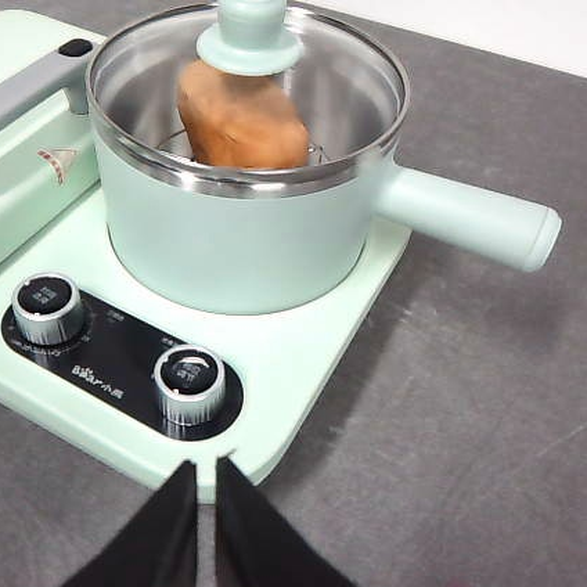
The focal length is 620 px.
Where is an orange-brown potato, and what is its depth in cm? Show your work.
Position in the image: (242, 123)
Endpoints: (180, 114), (296, 114)
Span in the image = 296 - 180 = 116 px
Real span ≈ 6.2 cm
Depth = focal length * real span / span in the image = 620 * 6.2 / 116 = 33.1 cm
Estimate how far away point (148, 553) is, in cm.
8.5
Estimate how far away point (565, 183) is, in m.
0.503
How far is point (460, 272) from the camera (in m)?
0.437
